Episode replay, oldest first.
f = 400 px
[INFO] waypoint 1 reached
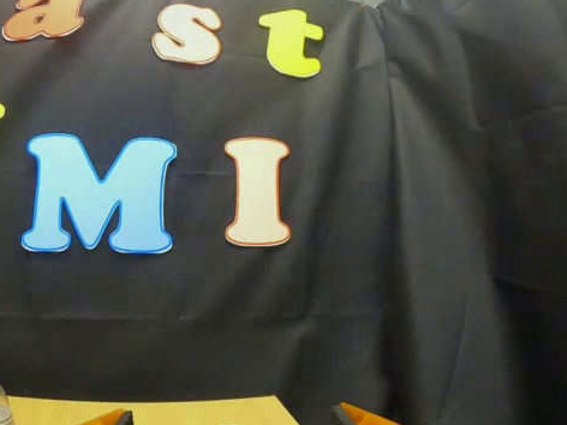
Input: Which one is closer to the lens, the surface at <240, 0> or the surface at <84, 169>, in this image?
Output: The surface at <84, 169> is closer.
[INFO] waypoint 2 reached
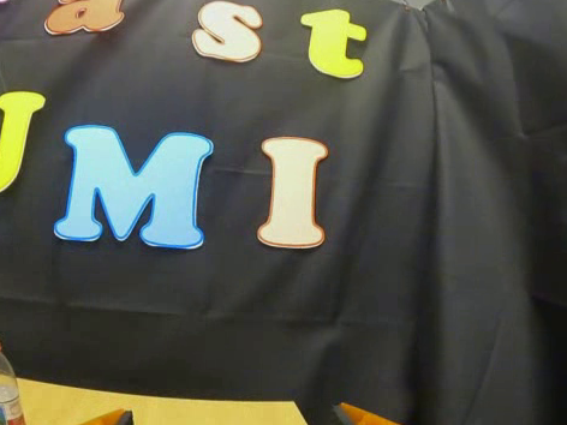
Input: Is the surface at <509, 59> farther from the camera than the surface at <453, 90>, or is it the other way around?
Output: The surface at <453, 90> is the farther one.
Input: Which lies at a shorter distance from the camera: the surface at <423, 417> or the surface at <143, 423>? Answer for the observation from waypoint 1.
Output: Looks like the surface at <143, 423>.
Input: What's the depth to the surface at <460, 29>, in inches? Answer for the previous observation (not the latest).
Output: I'd estimate 33.5 inches.
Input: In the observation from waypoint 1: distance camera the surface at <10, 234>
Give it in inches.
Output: Looks like 27.2 inches.
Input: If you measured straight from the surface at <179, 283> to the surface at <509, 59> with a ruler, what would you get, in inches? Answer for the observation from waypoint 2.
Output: Best guess: 39.8 inches.
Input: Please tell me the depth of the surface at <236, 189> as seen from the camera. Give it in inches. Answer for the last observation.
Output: Estimated at 34.0 inches.
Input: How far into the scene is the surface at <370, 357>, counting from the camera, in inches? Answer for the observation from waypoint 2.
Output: Estimated at 33.0 inches.
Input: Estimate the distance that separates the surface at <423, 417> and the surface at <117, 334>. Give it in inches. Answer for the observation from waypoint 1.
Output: Straight line: 28.5 inches.
